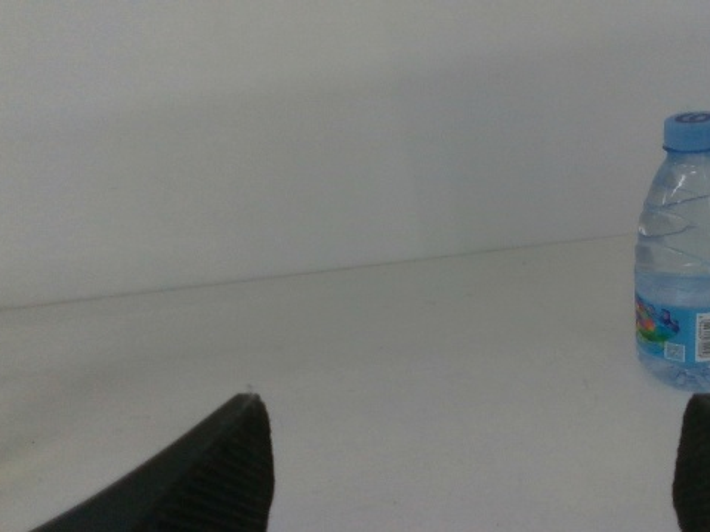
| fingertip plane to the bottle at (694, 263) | 25.6 cm |
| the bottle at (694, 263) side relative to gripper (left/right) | Right |
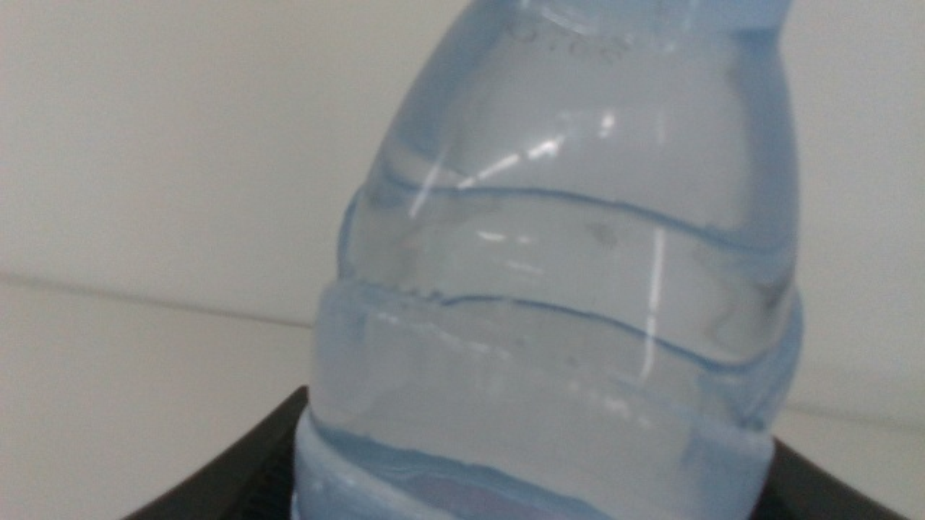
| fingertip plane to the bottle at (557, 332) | 17.2 cm |
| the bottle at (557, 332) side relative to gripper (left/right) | Right |
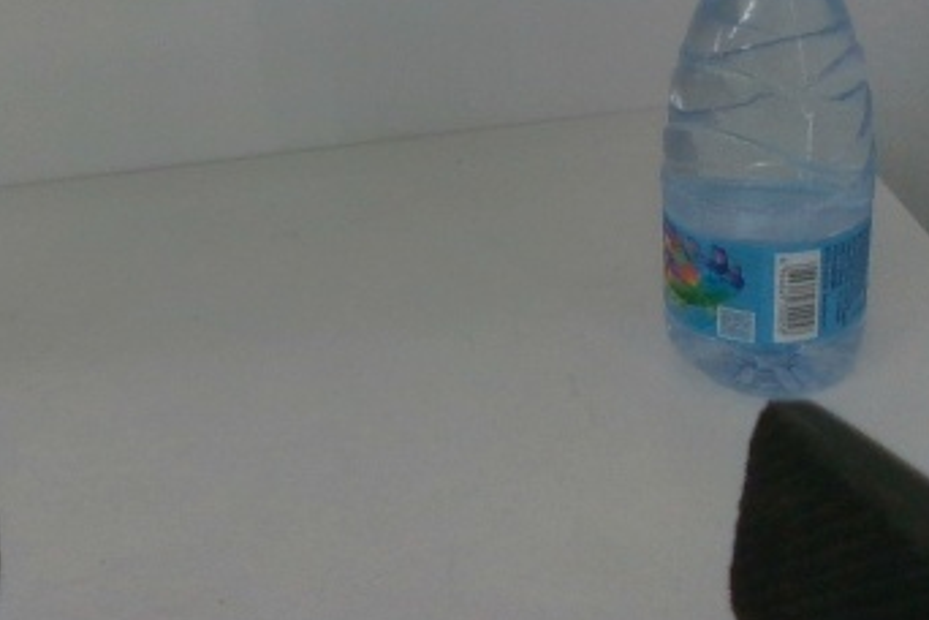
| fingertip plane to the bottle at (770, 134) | 25.7 cm |
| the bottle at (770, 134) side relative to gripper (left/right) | Right |
